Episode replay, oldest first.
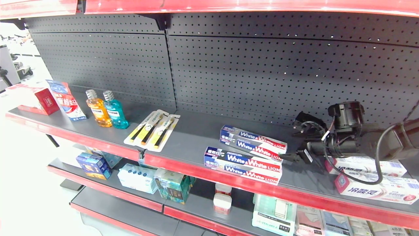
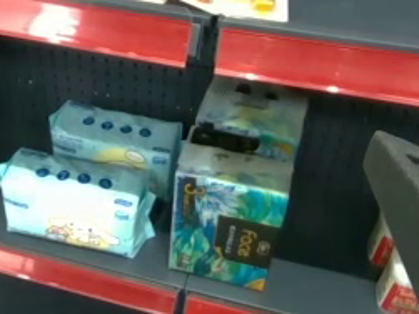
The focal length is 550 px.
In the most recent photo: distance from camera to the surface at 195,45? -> approx. 48.3 centimetres
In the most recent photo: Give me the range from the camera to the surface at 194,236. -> approx. 70.1 centimetres
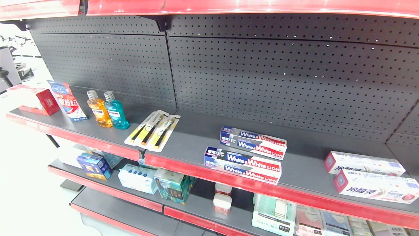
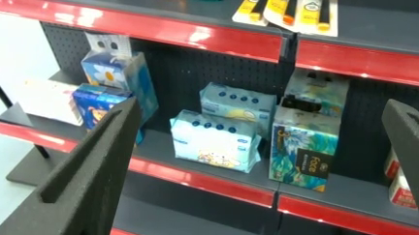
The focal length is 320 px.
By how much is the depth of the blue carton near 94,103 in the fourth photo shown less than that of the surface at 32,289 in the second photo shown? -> 31.7 centimetres
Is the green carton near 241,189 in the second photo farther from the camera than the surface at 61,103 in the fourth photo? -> nope
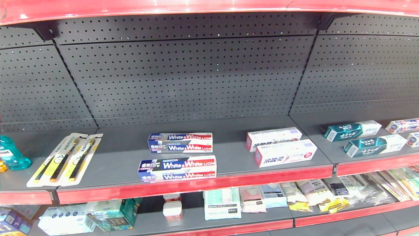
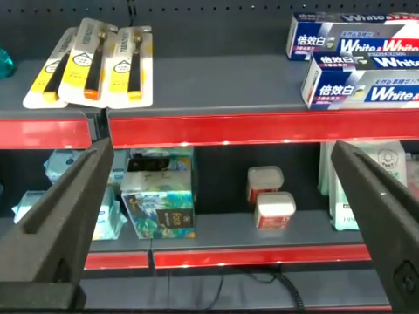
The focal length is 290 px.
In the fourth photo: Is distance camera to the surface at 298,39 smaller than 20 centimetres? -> nope
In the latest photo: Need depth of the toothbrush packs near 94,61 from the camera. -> approx. 39.9 centimetres
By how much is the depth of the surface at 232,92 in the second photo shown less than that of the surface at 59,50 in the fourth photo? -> 30.8 centimetres
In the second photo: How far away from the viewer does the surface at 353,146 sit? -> approx. 85.1 centimetres
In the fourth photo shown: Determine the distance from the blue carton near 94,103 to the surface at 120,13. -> approx. 30.3 centimetres
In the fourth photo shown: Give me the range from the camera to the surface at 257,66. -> approx. 84.3 centimetres
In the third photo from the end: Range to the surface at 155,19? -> approx. 53.3 centimetres
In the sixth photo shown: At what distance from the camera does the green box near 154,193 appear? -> approx. 52.7 centimetres
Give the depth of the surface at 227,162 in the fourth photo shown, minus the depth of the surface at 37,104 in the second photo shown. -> -14.4 centimetres
